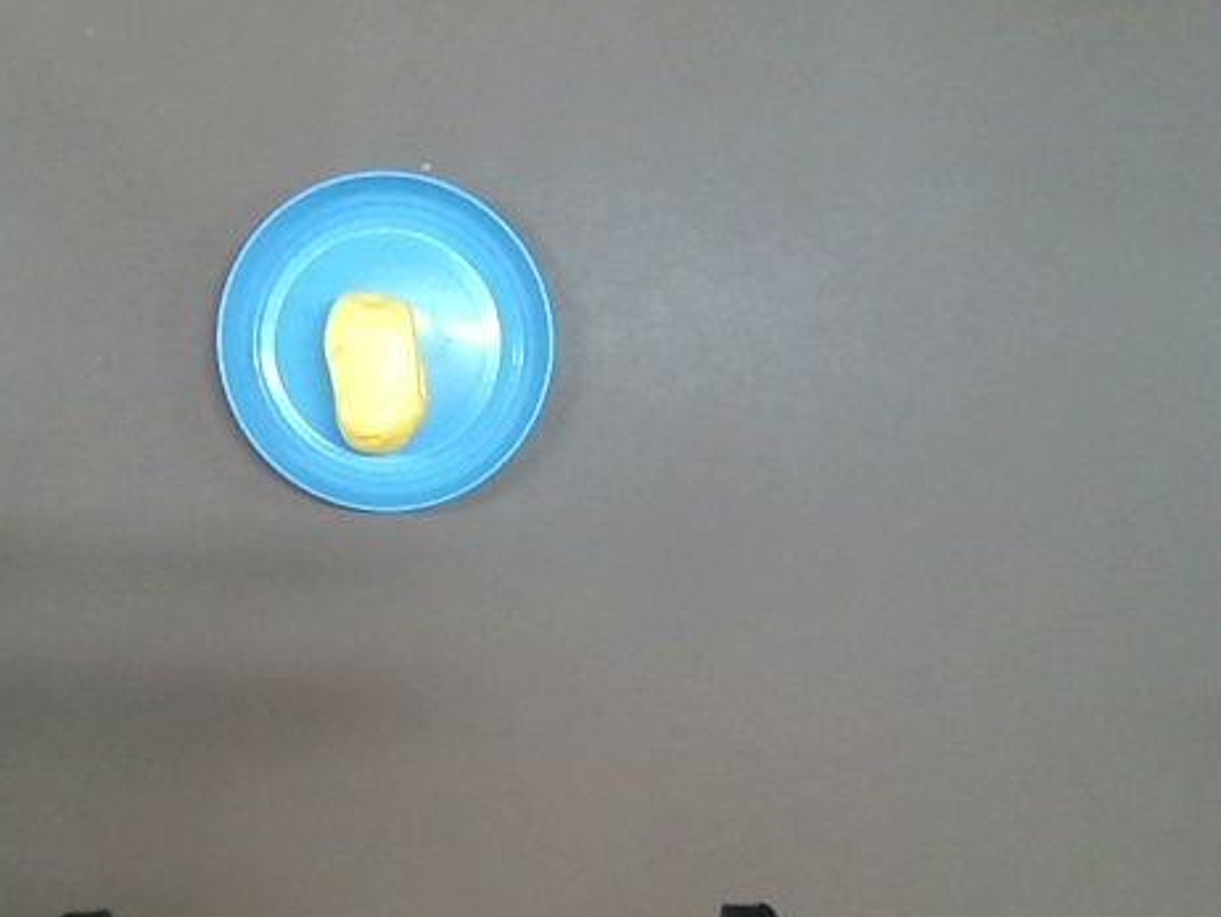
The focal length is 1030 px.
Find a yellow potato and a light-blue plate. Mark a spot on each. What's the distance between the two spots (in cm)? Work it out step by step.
Yellow potato: pixel (371, 350), depth ≈ 57.3 cm
Light-blue plate: pixel (408, 236), depth ≈ 60.8 cm
Difference across the image ≈ 7.7 cm
Depth difference = 60.8 - 57.3 = 3.5 cm
Straight-line distance = √(difference across the image² + depth difference²) = √(7.7² + 3.5²) = 8.5 cm
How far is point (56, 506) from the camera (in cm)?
63.2
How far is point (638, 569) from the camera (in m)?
0.65
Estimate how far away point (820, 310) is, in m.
0.63
